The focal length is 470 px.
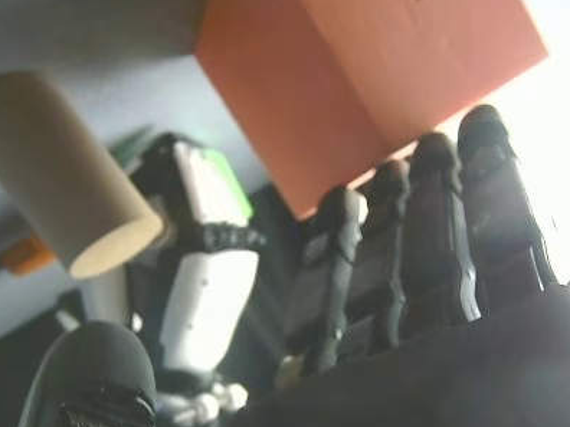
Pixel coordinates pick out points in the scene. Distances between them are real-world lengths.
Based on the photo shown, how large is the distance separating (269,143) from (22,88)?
0.101m

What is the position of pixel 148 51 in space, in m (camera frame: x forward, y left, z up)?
(0.236, 0.060, 0.072)

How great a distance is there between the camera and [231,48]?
0.229 metres

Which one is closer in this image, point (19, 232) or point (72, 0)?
point (72, 0)

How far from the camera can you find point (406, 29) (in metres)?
0.185

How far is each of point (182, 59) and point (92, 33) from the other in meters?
0.065

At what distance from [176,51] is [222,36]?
0.032m

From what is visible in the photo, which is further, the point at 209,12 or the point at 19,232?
the point at 19,232

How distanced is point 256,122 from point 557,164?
0.487m

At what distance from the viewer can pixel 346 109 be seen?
0.182m

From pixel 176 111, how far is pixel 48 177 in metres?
0.147

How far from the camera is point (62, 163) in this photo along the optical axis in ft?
0.622

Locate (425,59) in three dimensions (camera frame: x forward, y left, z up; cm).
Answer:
(18.5, -5.3, 5.8)

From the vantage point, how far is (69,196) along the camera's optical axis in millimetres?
186

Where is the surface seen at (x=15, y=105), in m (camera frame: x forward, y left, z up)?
(0.193, 0.098, 0.038)

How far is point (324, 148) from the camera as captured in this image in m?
0.205

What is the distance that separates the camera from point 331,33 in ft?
0.578

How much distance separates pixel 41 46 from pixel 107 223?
6.7 cm

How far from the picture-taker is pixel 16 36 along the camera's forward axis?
0.180m

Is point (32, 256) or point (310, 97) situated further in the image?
point (32, 256)

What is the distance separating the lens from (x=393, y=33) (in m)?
0.183
